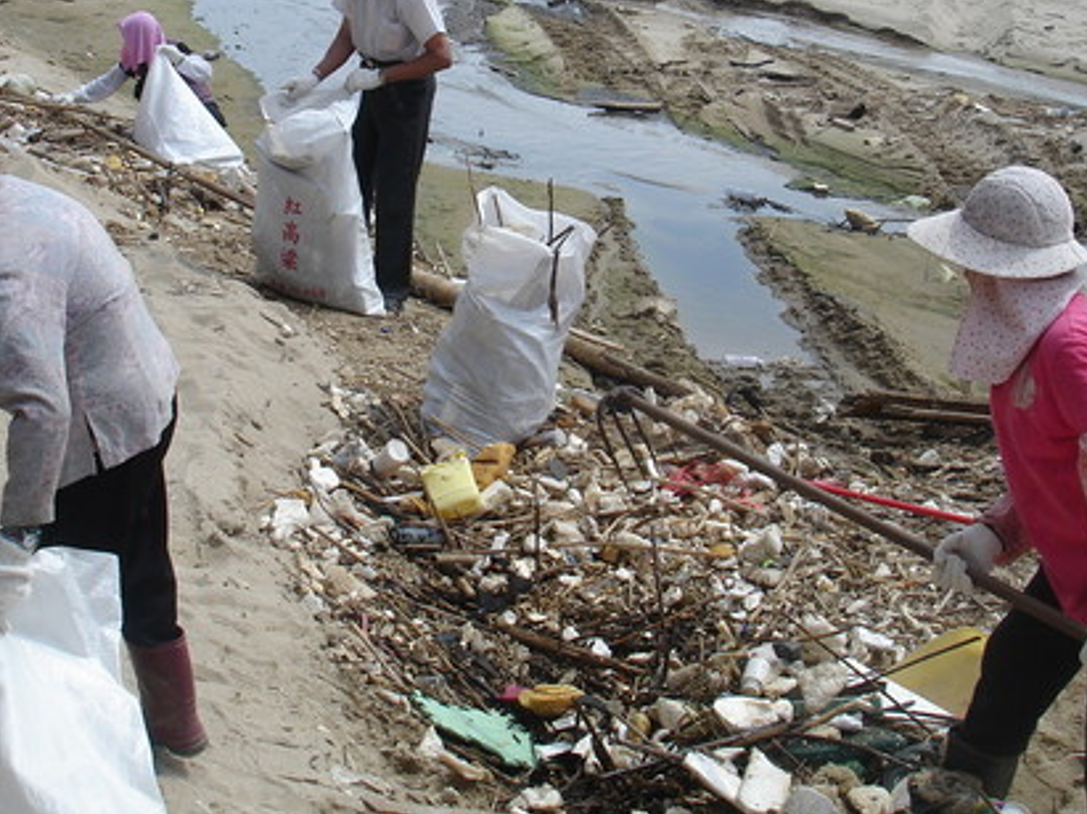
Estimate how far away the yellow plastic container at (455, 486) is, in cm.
417.6
